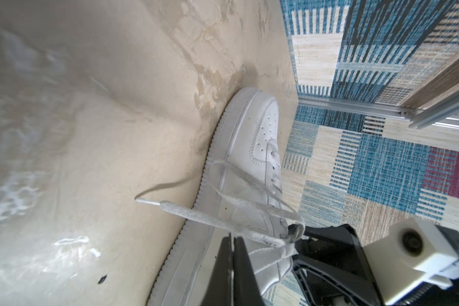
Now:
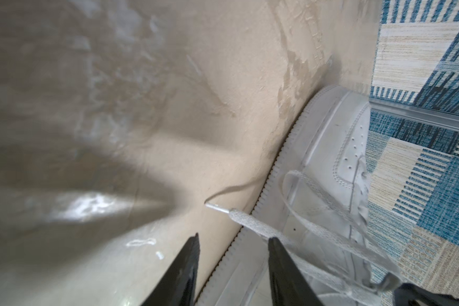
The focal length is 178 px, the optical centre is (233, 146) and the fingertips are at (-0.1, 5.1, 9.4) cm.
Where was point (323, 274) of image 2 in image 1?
[248, 237]
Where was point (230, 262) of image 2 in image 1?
[177, 253]
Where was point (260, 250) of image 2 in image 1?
[201, 234]
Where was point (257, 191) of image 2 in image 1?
[194, 185]
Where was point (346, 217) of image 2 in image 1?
[261, 188]
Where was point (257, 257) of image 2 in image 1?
[199, 240]
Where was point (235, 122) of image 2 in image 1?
[154, 125]
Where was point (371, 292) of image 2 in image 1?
[286, 242]
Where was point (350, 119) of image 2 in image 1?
[259, 112]
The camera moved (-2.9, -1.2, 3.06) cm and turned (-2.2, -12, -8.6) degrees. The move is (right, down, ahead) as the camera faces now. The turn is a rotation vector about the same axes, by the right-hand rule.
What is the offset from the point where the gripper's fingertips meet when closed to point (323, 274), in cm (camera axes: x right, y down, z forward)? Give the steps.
In image 1: (248, 237)
Lens distortion: small
Without the rotation = (248, 237) rotated by (2.2, 12, 8.6) degrees = (272, 235)
Disparity in x = 272 − 323 = -51 px
Pixels from centre = 272 − 233 = 39 px
Depth = (focal length × move right − pixels from centre × move ahead) / disparity = (178 × (-2.9) − 39 × 3.06) / (-51) = (-516.2 − 119.34) / (-51) = -635.54 / (-51) = 12.5 cm
Right of the camera ≈ 6.4 cm
Down from the camera ≈ 8.5 cm
Offset = (right, down, depth) − fingertips = (6.4, 8.5, 12.5) − (-0.1, 5.1, 9.4) = (6.5, 3.4, 3.1) cm
Between the fingers? no
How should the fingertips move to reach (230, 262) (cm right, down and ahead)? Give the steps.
In image 1: (177, 253)
Lens distortion: small
Without the rotation = (177, 253) rotated by (2.2, 12, 8.6) degrees = (203, 233)
Disparity in y = 233 − 262 = -29 px
Pixels from centre = 233 − 146 = 87 px
Depth = (focal length × move down − pixels from centre × move ahead) / disparity = (178 × (-1.2) − 87 × 3.06) / (-29) = (-213.6 − 266.22) / (-29) = -479.82 / (-29) = 16.5 cm
Right of the camera ≈ -0.3 cm
Down from the camera ≈ 10.1 cm
Offset = (right, down, depth) − fingertips = (-0.3, 10.1, 16.5) − (-0.1, 5.1, 9.4) = (-0.2, 5.0, 7.1) cm
Between the fingers? no
